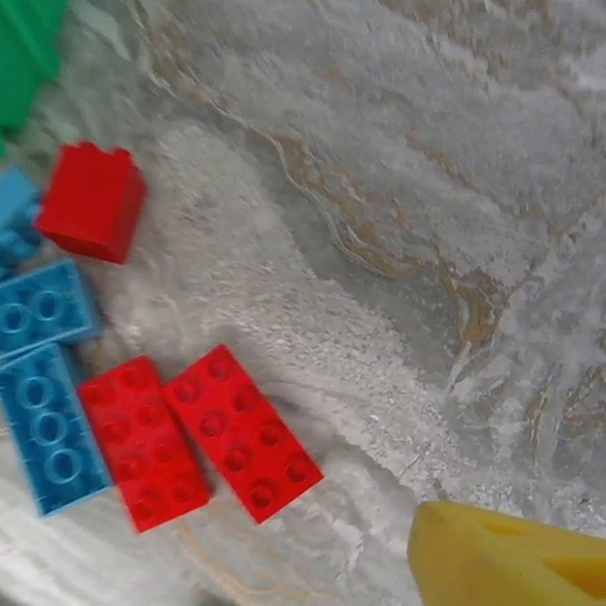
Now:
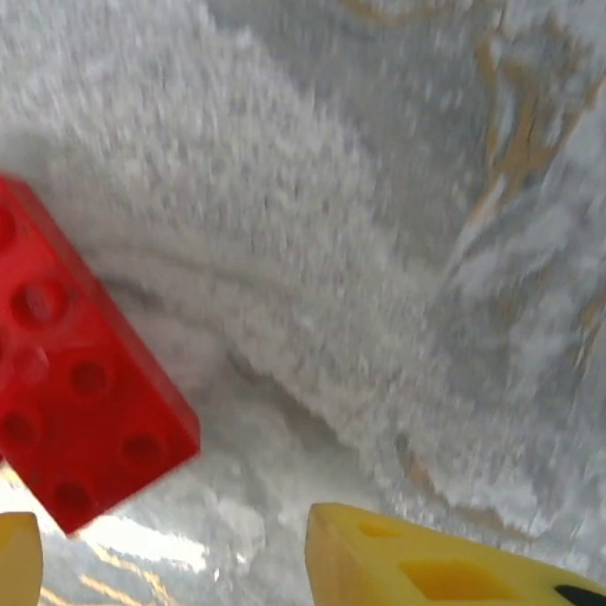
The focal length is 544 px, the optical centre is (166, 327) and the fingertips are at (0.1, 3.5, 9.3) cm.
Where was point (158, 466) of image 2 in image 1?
[304, 482]
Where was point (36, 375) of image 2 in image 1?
[244, 435]
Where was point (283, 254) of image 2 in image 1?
[359, 382]
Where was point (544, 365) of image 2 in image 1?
[512, 439]
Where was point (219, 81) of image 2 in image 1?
[321, 302]
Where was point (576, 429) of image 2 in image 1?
[540, 476]
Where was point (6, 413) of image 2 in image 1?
[229, 454]
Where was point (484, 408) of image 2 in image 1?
[482, 464]
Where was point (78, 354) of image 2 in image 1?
[263, 425]
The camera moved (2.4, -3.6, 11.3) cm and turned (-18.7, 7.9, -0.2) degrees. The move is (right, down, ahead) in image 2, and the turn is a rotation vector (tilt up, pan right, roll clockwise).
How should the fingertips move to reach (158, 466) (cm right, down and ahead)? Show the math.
Same point in image 1: (304, 482)
Lens distortion: small
Corrected for the turn = (304, 482) rotated by (18.7, -7.9, 0.2) degrees = (222, 299)
Disparity in y = 299 - 466 = -167 px
Pixels from centre = 299 - 327 = -28 px
Depth = (focal length * move down - pixels from centre * move ahead) / disparity = (544 * (-3.6) - (-28) * 11.3) / (-167) = (-1958.4 - (-316.4)) / (-167) = -1642 / (-167) = 9.8 cm
Right of the camera = (x - centre x) * depth / focal length = (158 - 166) * 9.8 / 544 = -0.1 cm
Down from the camera = (y - centre y) * depth / focal length = (466 - 327) * 9.8 / 544 = 2.5 cm
Offset = (right, down, depth) - fingertips = (-0.1, 2.5, 9.8) - (0.1, 3.5, 9.3) = (-0.2, -1.0, 0.5) cm
Is that point where the fingertips would close? maybe
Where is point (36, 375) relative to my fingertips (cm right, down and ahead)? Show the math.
Same point in image 1: (244, 435)
Lens distortion: small
Corrected for the turn = (244, 435) rotated by (18.7, -7.9, 0.2) degrees = (167, 255)
Disparity in x = 167 - 36 = 131 px
Pixels from centre = 167 - 166 = 1 px
Depth = (focal length * move right - pixels from centre * move ahead) / disparity = (544 * 2.4 - 1 * 11.3) / 131 = (1305.6 - 11.3) / 131 = 1294.3 / 131 = 9.9 cm
Right of the camera = (x - centre x) * depth / focal length = (36 - 166) * 9.9 / 544 = -2.4 cm
Down from the camera = (y - centre y) * depth / focal length = (375 - 327) * 9.9 / 544 = 0.9 cm
Offset = (right, down, depth) - fingertips = (-2.4, 0.9, 9.9) - (0.1, 3.5, 9.3) = (-2.5, -2.6, 0.6) cm
Is that point where the fingertips would close? no
